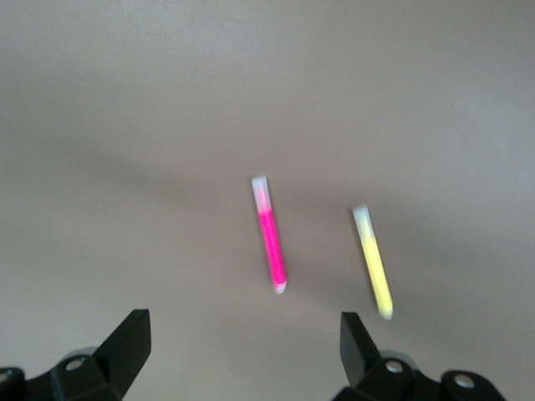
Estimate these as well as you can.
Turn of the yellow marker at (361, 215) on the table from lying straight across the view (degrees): 72
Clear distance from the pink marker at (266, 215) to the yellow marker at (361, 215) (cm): 8.2
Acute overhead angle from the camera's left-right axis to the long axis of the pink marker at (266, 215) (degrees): 79
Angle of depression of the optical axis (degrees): 74
